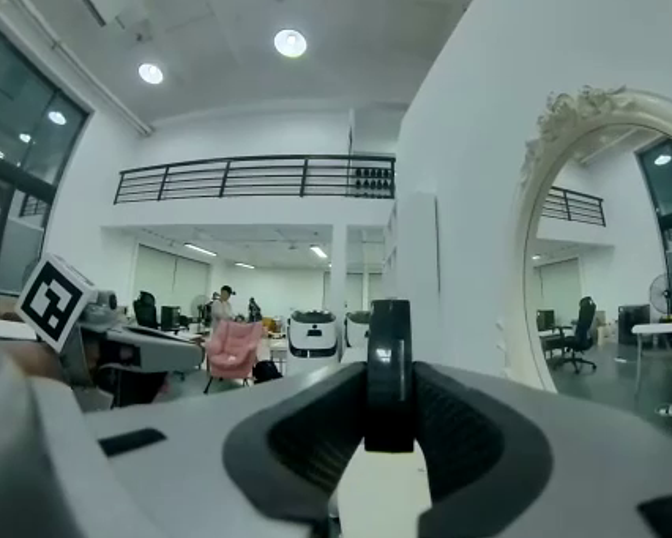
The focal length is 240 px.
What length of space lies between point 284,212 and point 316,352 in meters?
2.223

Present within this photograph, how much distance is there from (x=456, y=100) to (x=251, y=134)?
15.044ft

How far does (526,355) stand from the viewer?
0.413 meters

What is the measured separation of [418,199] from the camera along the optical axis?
1365mm

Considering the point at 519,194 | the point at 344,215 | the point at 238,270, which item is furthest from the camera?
the point at 238,270

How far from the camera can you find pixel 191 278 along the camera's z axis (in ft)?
23.832

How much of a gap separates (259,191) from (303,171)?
831 millimetres

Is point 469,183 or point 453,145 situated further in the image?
point 453,145

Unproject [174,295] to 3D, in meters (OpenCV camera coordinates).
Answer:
(-4.821, 0.836, 6.728)

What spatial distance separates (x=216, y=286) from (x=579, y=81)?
27.441 feet

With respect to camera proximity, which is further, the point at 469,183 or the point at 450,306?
the point at 450,306

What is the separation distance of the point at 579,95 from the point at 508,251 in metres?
0.372

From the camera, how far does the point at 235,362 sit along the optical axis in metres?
2.879

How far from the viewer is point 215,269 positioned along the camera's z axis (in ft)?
24.603

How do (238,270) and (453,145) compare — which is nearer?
(453,145)

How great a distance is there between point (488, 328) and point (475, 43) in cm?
116.2

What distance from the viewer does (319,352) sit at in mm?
2628

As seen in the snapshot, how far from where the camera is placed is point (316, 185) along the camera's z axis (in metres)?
3.893

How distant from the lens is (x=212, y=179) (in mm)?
4156

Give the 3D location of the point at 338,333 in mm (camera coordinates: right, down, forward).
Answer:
(16, 808, 2970)

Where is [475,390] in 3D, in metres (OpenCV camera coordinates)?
(0.048, 0.045, 0.071)

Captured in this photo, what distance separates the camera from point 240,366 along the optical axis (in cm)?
286.9

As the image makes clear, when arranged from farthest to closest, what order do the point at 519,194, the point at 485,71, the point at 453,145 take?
the point at 453,145 → the point at 485,71 → the point at 519,194
